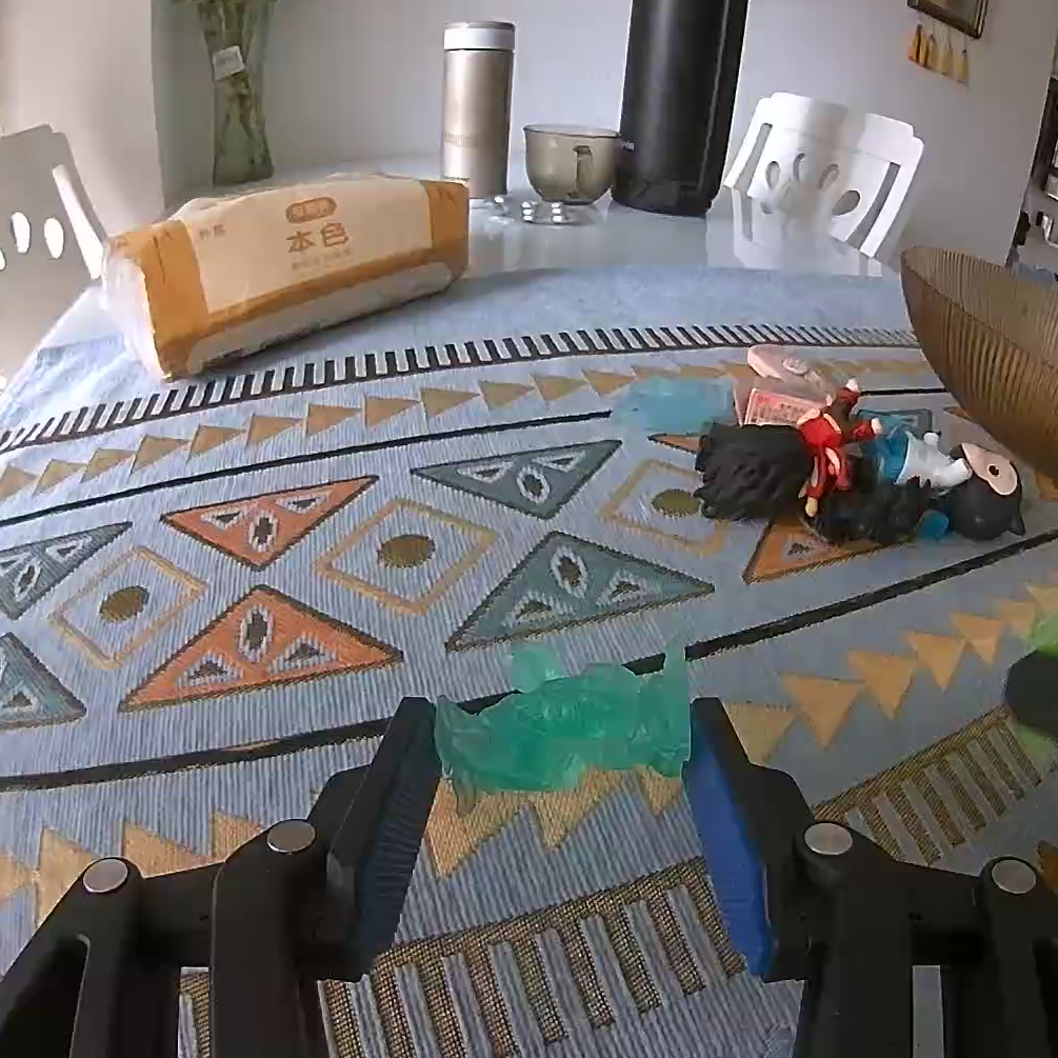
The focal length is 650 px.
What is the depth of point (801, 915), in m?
0.07
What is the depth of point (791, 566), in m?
0.21
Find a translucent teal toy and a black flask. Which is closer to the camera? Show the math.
Translucent teal toy: at (553, 751), depth ≈ 10.7 cm
Black flask: at (684, 45), depth ≈ 47.6 cm
Depths: 10.7 < 47.6
Closer to the camera: translucent teal toy
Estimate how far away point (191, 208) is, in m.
0.27
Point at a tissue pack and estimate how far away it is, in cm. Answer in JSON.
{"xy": [290, 266], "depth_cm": 28.8}
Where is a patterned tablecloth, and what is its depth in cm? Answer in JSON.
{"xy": [247, 603], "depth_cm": 18.4}
